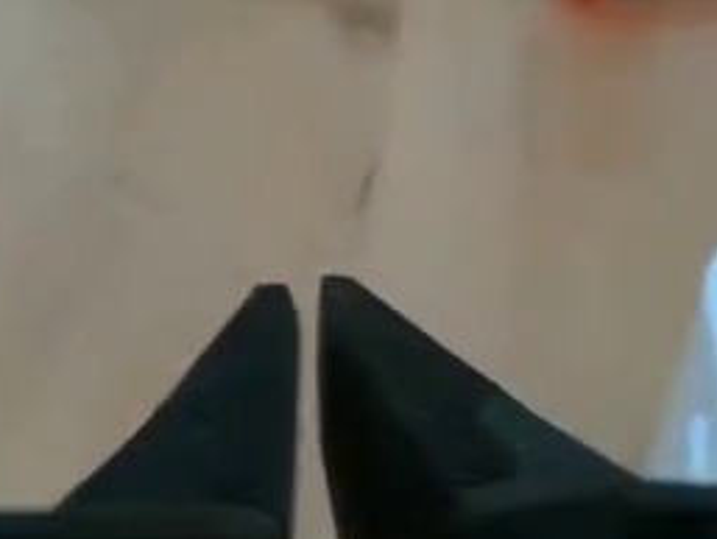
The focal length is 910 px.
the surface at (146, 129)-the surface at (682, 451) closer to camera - The surface at (682, 451)
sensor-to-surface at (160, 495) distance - 60 mm
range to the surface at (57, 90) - 347 mm
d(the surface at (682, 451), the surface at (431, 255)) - 98 mm
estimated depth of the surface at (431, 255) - 307 mm
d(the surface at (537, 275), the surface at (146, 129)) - 149 mm
